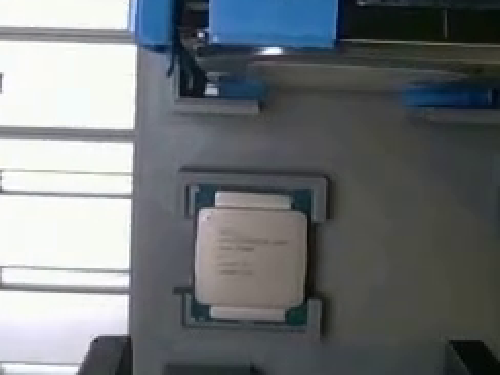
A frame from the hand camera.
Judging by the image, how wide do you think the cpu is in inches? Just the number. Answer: 1.7
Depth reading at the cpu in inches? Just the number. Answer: 12.0
